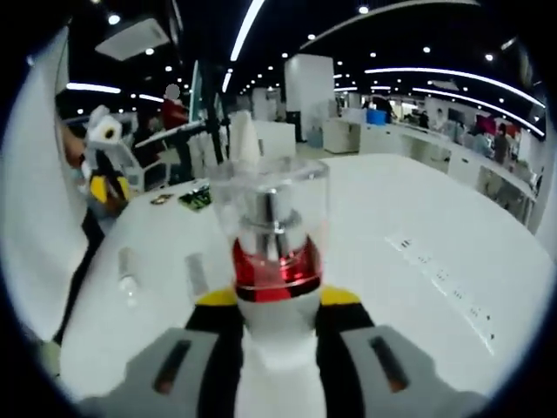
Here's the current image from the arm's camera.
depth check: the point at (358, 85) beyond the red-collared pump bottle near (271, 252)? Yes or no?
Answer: yes
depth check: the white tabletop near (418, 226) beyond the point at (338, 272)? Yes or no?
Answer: yes
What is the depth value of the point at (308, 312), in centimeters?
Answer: 7.6 centimeters
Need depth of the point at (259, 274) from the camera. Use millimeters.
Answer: 67 millimeters
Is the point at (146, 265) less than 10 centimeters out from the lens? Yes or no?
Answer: no
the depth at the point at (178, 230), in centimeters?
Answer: 31.6 centimeters
